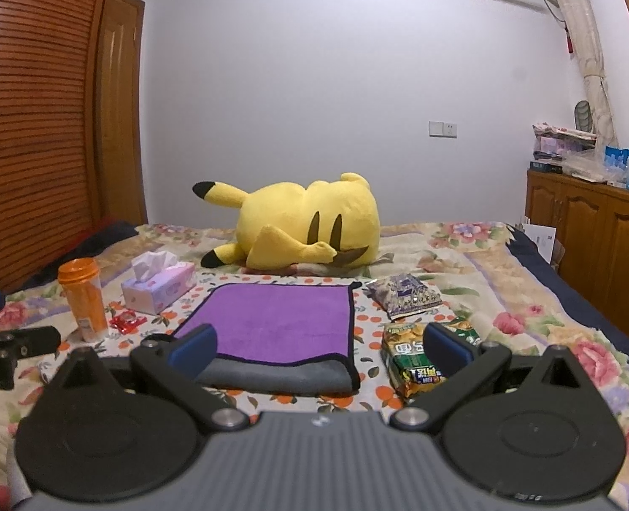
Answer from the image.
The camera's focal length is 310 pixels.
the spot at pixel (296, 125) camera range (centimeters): 171.6
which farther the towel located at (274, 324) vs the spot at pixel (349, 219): spot at pixel (349, 219)
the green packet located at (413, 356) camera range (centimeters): 36.1
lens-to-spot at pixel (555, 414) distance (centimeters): 4.5
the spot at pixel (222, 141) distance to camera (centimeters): 180.2
